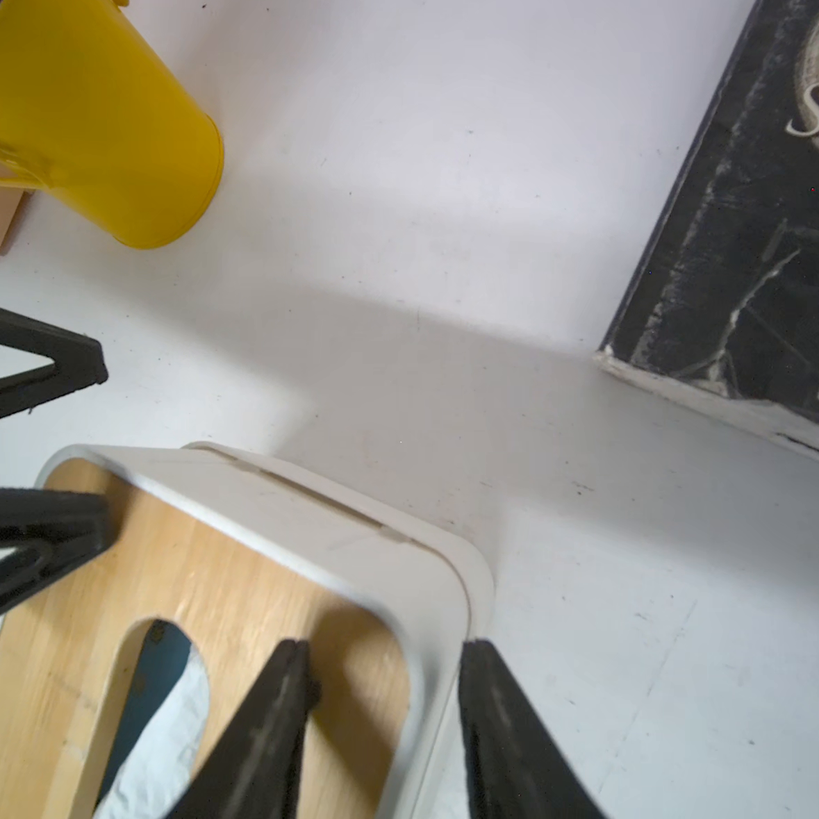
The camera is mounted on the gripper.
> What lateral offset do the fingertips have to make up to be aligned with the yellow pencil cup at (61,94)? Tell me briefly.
Close to 0.136 m left.
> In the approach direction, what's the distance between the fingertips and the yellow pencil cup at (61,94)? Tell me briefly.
Estimated 0.166 m.
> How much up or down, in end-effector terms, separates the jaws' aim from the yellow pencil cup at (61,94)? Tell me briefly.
That's 0.107 m up, gripper frame.
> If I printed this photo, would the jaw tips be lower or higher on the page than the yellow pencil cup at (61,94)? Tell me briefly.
The jaw tips are lower in the photo.
